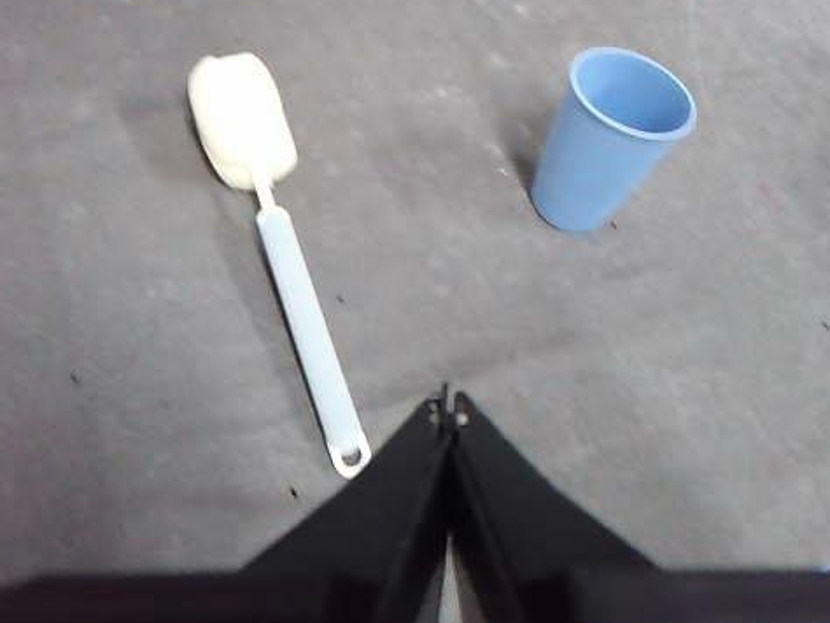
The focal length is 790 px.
Query: By how much, and which way, is the cup off to the side of the gripper, in cm? Just the number. Positive means right.
Result: 11.5
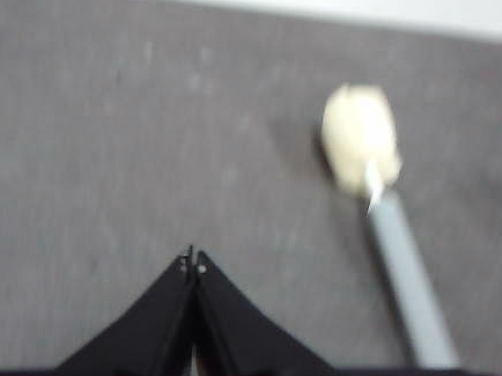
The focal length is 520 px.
Query: By how much, and which way, is the grey handle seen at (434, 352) off to the side of the gripper, in cm? Just the number. Count right as positive.
Result: 12.3
